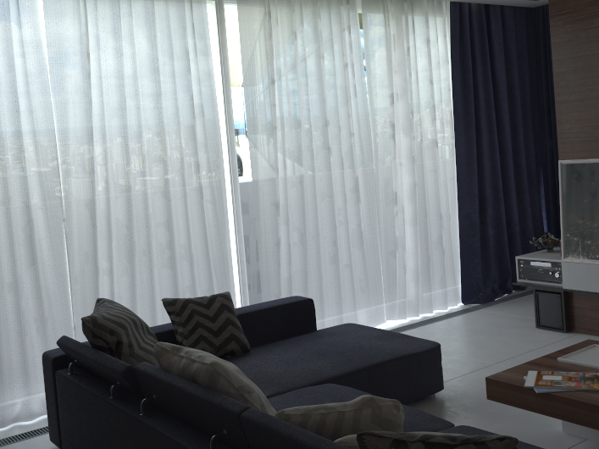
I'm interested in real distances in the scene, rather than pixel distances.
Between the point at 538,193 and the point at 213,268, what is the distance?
3407mm

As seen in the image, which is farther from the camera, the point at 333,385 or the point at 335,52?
the point at 335,52

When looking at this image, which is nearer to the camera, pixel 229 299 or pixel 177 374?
pixel 177 374

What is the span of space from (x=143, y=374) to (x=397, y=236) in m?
3.20

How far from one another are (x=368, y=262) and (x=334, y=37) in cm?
172

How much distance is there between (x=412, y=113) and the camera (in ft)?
19.4

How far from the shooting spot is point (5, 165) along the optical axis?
13.7ft

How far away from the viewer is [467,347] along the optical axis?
5.10 metres

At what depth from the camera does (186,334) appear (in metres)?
4.02

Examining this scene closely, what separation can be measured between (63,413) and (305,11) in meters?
3.20

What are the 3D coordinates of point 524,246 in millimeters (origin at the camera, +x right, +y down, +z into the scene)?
(2050, 195, 6845)

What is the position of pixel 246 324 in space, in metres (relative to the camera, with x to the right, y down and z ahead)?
(-0.31, 0.58, 4.40)

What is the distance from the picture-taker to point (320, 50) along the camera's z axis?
5.35 meters

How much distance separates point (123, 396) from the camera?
3.21 m

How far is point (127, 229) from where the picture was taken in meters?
4.61

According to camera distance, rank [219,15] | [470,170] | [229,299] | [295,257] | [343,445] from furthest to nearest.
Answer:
1. [470,170]
2. [295,257]
3. [219,15]
4. [229,299]
5. [343,445]

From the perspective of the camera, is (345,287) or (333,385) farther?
(345,287)

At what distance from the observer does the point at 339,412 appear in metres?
2.32

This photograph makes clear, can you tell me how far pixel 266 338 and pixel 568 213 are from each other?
2.27 metres

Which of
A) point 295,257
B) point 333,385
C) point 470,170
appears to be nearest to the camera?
point 333,385

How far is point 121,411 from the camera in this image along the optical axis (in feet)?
10.0

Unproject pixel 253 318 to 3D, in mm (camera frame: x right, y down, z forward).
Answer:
(-268, 547, 4427)

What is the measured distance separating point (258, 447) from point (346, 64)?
145 inches
